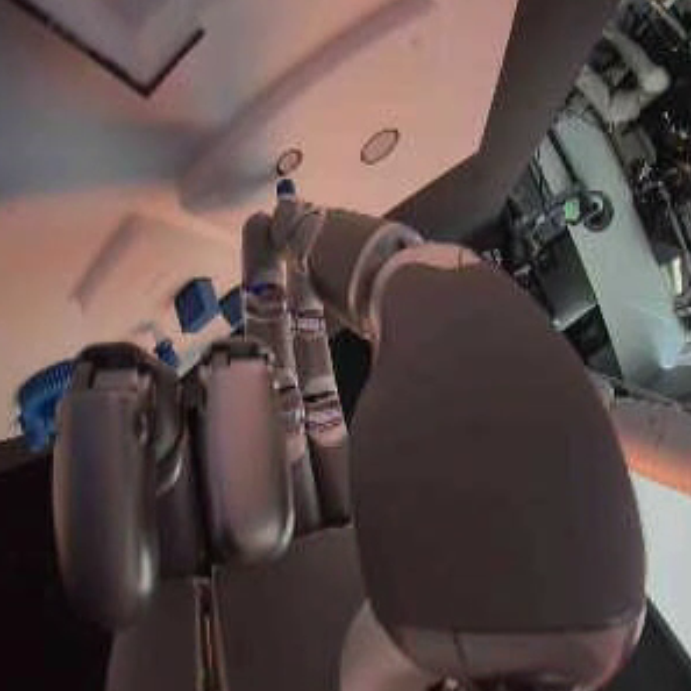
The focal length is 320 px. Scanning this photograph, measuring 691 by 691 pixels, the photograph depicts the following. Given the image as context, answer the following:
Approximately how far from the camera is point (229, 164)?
0.107 meters

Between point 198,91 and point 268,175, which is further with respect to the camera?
point 268,175

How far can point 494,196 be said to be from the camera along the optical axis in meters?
0.392

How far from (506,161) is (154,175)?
0.327m

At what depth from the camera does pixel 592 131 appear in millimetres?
1922

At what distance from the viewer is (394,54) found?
0.098 meters

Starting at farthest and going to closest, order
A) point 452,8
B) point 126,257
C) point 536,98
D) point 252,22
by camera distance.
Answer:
1. point 536,98
2. point 126,257
3. point 452,8
4. point 252,22

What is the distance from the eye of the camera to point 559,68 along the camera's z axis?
0.158 m

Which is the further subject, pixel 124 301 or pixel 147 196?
pixel 124 301

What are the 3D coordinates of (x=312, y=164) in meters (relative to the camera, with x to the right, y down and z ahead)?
(-0.016, -0.067, 0.134)

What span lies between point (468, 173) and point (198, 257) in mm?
243

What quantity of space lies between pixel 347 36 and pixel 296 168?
5.5 centimetres

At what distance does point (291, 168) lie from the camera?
0.423 feet

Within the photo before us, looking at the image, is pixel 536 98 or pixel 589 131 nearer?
pixel 536 98

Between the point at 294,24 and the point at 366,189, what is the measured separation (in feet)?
0.389

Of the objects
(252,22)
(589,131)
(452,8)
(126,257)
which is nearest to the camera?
(252,22)

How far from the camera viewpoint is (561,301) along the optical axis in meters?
1.223

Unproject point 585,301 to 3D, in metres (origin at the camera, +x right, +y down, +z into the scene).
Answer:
(1.183, -0.176, 1.254)

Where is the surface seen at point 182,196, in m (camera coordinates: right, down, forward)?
(-0.065, -0.047, 0.110)

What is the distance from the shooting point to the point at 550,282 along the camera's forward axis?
1207mm

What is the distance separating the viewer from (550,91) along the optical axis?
186 mm

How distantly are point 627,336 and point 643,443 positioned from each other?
2.821 m

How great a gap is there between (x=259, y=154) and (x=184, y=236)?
0.048 meters
